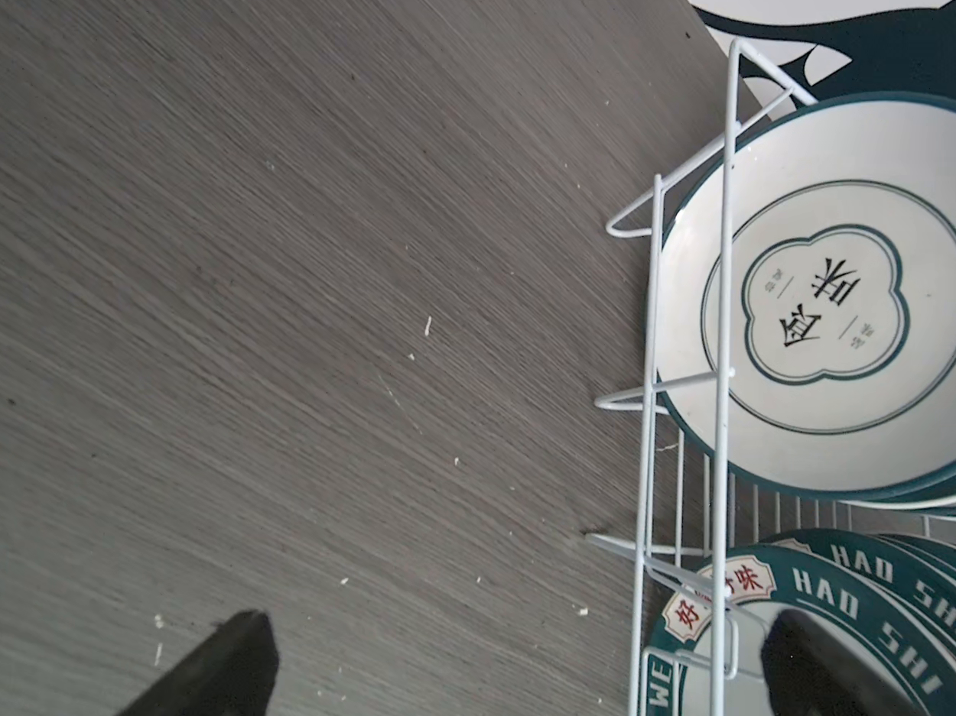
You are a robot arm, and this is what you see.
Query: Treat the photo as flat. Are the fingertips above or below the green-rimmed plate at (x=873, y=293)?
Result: below
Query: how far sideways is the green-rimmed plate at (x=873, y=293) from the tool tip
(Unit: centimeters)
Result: 21.2 centimeters to the right
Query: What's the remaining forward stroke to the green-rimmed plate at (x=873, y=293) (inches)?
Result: 8.5 inches
